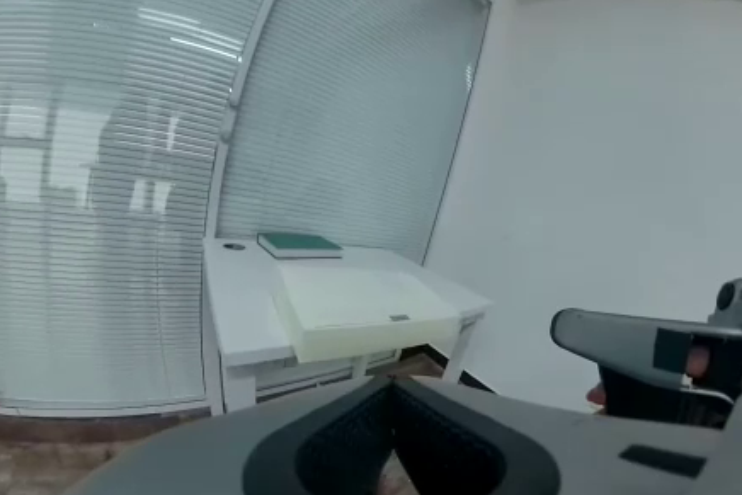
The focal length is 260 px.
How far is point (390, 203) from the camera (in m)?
1.191
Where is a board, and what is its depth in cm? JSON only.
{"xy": [361, 303], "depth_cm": 44.2}
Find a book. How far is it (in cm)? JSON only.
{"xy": [300, 245], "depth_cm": 81.0}
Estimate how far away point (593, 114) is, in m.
0.935
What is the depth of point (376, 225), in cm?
118.2
